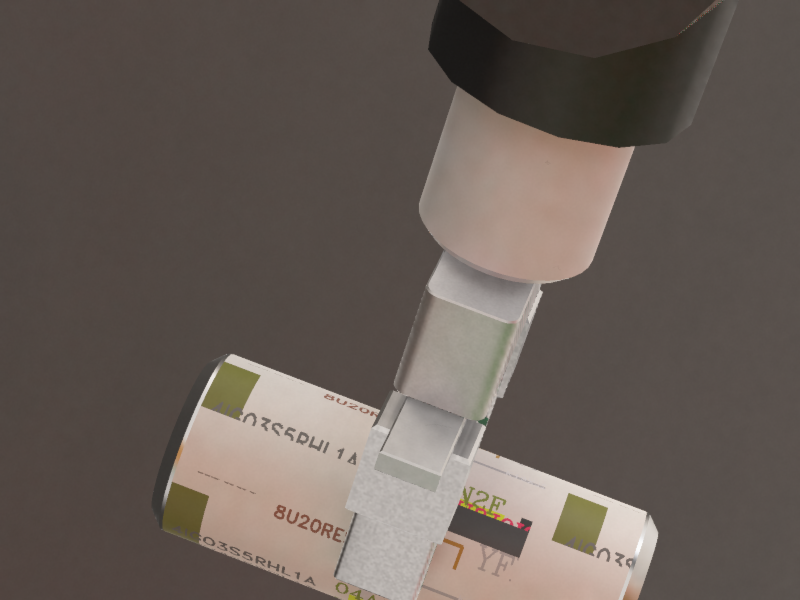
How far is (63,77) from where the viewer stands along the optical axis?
72.1cm

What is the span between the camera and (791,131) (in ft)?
3.646

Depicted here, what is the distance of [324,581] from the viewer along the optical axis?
68.2cm

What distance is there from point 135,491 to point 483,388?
0.217m

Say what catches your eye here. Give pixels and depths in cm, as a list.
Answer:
- can (296, 473): 67.2 cm

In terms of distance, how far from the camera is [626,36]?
21.83 inches

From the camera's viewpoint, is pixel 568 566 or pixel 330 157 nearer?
pixel 568 566

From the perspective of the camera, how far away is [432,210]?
63.2 cm

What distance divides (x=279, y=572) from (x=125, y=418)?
0.122 metres

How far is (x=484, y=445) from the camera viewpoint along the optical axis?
3.208ft

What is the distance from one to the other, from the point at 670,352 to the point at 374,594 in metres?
0.426

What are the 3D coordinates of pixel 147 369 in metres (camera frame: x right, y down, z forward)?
(-0.081, 0.022, 0.793)

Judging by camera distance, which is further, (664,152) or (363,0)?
(664,152)

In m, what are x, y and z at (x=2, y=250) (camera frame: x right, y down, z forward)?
(-0.115, -0.014, 0.722)

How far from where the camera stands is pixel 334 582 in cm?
68.1

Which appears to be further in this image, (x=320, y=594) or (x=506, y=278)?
(x=320, y=594)

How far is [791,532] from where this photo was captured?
124.8 centimetres

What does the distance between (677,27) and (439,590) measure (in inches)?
7.55
